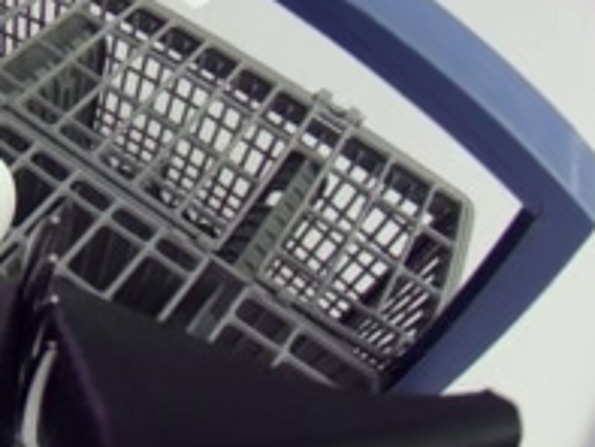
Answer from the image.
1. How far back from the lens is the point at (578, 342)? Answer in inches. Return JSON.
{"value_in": 15.0}
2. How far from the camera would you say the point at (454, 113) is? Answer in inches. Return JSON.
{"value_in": 4.0}
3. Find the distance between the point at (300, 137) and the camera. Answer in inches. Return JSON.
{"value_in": 8.6}
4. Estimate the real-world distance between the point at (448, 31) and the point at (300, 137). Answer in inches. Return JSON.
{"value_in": 4.8}
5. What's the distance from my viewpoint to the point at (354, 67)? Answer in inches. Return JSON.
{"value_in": 17.0}
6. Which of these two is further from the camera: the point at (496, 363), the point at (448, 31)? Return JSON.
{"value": "point at (496, 363)"}
